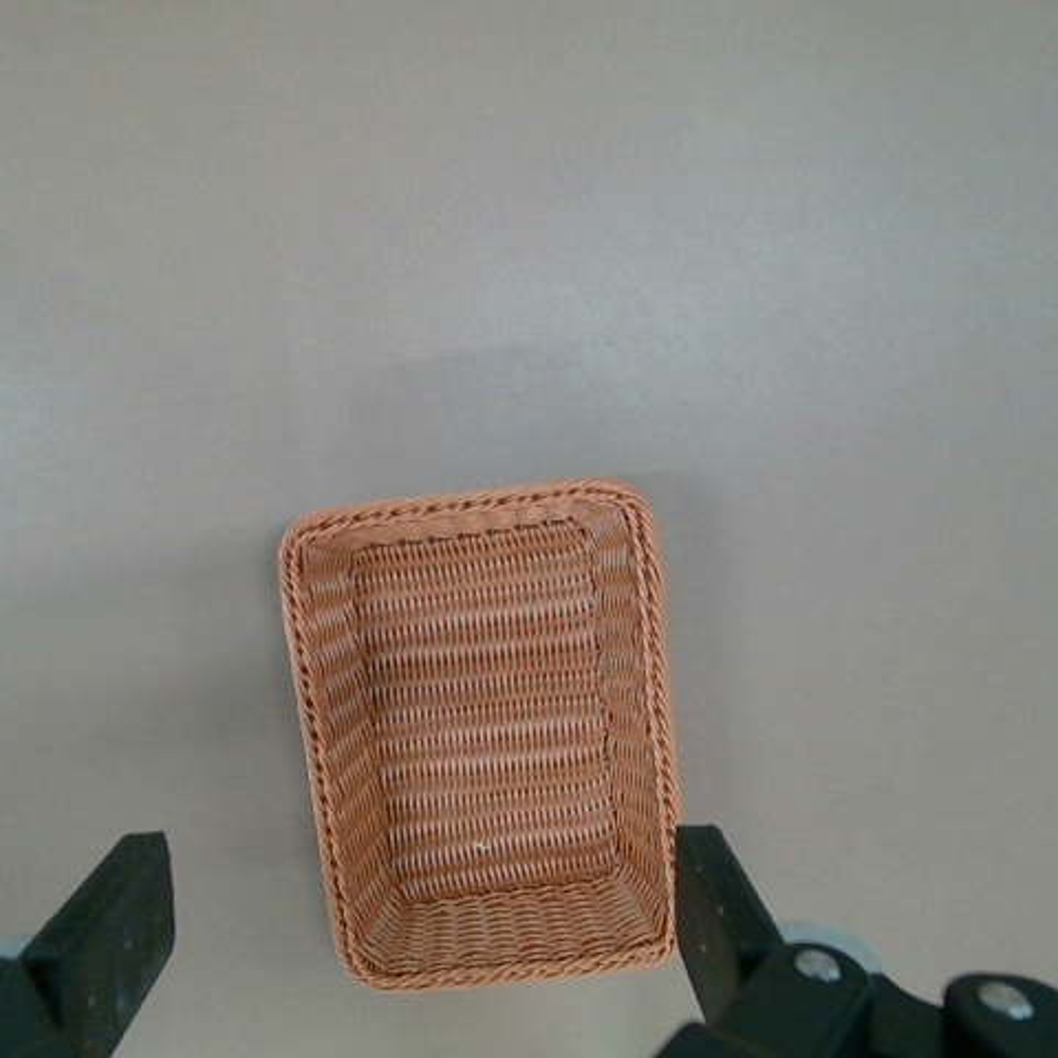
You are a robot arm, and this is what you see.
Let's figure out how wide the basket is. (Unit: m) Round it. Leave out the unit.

0.24

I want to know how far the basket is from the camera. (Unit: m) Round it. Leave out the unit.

0.61

